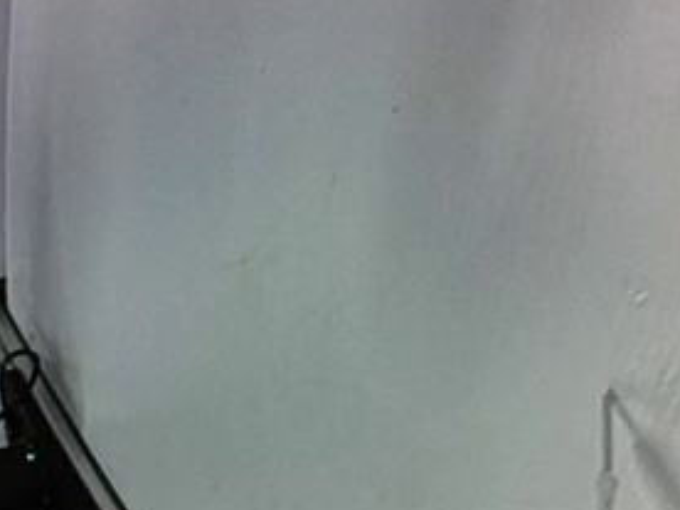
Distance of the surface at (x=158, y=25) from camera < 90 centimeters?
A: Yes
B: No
A
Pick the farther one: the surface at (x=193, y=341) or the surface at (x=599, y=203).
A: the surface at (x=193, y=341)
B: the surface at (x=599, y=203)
A
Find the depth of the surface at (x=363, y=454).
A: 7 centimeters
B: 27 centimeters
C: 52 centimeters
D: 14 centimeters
B
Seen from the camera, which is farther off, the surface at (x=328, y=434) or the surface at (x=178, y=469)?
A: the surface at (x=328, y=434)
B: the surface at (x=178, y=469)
B
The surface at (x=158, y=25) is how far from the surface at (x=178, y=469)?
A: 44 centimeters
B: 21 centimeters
B
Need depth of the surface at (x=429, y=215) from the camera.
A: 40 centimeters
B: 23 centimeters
B
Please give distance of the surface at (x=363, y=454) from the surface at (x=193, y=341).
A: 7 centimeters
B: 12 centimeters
B
